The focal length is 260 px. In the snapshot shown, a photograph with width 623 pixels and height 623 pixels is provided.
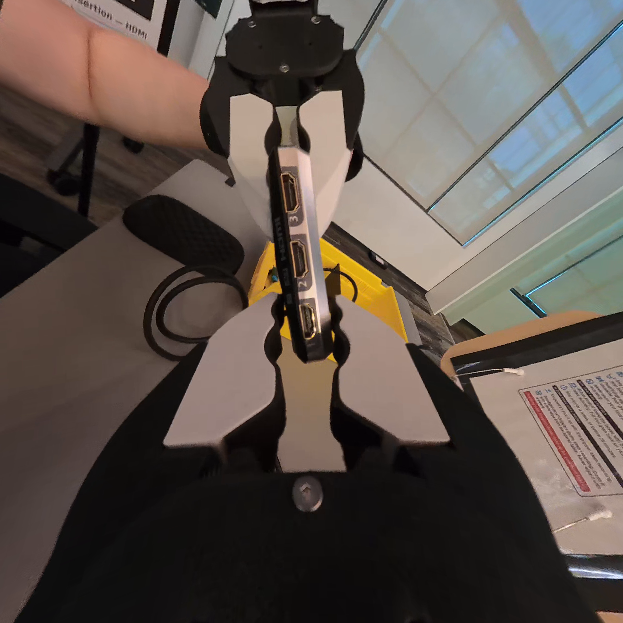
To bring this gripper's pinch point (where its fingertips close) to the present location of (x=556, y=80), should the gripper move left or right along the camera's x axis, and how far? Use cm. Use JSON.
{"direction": "right", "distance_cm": 208.8}

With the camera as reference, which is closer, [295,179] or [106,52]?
[295,179]

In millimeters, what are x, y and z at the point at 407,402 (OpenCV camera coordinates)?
(27, 25, 73)

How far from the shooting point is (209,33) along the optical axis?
196.2 centimetres

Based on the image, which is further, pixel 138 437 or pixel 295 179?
pixel 295 179

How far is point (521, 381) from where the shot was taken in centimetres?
37.7

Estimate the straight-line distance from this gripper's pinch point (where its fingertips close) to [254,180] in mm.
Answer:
72

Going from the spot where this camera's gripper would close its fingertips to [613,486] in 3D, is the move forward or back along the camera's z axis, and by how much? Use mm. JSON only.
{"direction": "forward", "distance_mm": 127}

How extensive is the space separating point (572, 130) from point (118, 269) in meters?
3.812

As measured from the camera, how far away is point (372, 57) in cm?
215.9

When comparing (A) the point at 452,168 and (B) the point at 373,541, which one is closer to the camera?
(B) the point at 373,541

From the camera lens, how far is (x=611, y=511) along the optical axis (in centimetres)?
26.4

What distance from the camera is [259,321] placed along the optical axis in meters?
0.106

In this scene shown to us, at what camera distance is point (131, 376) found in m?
0.279

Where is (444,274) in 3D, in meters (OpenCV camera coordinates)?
(1.770, -0.501, 3.491)

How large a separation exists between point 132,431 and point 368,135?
3.065 metres

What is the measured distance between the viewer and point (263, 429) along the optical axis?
0.230 feet

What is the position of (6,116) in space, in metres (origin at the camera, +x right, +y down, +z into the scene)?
(-1.435, -0.918, 1.232)

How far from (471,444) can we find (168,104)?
38.8cm

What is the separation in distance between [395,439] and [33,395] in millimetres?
311

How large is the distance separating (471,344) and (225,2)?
2831 millimetres

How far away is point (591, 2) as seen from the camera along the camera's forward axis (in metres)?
1.934

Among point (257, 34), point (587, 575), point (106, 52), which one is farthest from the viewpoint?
point (106, 52)

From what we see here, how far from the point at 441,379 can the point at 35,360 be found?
0.336 m

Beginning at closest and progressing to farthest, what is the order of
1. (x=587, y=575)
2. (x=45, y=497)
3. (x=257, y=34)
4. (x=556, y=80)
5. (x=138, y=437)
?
(x=138, y=437), (x=257, y=34), (x=45, y=497), (x=587, y=575), (x=556, y=80)

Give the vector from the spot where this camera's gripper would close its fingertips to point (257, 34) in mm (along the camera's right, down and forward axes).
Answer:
(-32, -164, 16)

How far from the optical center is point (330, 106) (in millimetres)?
154
